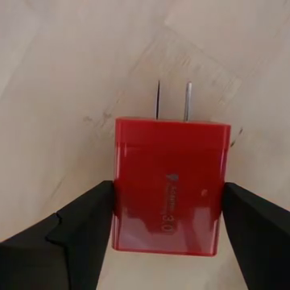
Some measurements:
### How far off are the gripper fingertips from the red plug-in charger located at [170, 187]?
0.8 cm

